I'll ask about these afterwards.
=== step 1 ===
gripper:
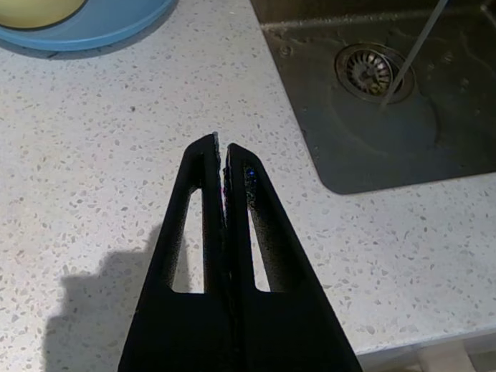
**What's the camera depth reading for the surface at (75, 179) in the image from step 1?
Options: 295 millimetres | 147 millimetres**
295 millimetres

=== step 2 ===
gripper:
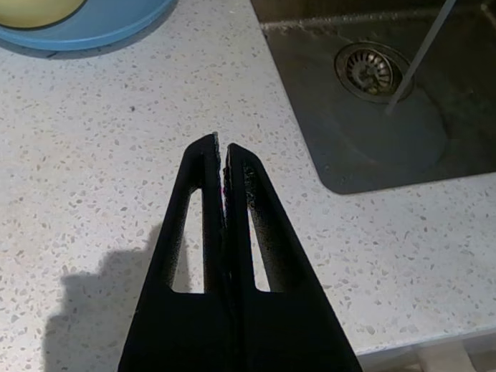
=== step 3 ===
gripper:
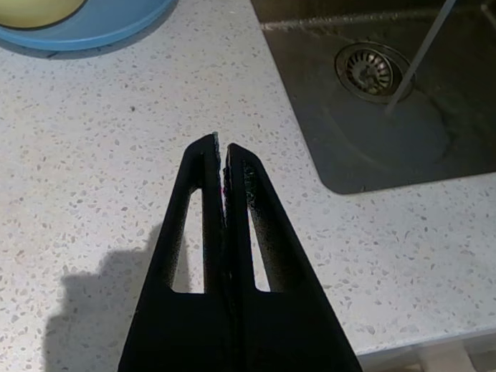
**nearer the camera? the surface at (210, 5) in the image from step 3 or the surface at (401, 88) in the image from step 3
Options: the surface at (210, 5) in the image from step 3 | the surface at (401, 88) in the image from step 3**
the surface at (210, 5) in the image from step 3

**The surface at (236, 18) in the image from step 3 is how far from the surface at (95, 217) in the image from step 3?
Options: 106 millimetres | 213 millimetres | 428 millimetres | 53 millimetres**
213 millimetres

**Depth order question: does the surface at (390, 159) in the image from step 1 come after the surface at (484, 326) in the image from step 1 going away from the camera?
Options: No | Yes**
Yes

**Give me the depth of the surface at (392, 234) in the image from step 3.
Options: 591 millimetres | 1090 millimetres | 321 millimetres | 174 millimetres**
321 millimetres

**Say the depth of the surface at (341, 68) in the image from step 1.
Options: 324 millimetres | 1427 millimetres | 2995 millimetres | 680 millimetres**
680 millimetres

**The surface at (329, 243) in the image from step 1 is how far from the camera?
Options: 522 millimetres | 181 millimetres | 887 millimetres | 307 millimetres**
307 millimetres

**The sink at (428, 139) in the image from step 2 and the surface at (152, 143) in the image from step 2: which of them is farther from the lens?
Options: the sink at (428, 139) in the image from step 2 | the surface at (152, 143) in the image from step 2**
the sink at (428, 139) in the image from step 2

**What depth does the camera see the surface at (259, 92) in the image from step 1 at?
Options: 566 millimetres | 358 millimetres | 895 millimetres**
358 millimetres

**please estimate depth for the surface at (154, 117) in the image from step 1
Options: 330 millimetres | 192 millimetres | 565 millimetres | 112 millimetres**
330 millimetres

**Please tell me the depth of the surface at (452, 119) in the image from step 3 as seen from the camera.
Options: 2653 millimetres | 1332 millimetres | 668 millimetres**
668 millimetres

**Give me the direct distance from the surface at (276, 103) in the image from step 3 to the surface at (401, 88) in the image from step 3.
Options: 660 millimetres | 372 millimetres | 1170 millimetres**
372 millimetres

